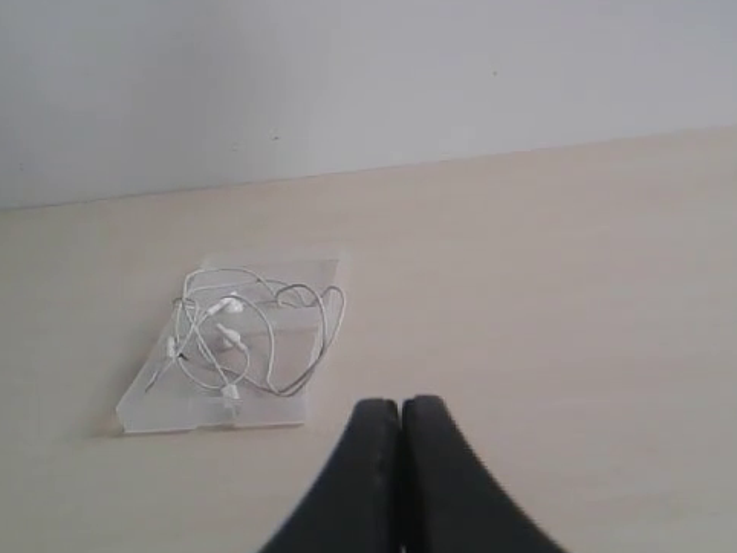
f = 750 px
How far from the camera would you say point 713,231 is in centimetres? 53.3 cm
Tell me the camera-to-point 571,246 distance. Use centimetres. 54.0 cm
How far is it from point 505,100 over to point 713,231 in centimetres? 21.5 cm
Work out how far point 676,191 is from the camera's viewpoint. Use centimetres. 58.8 cm
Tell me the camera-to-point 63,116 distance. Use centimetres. 67.4 cm
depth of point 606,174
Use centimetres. 62.8 cm
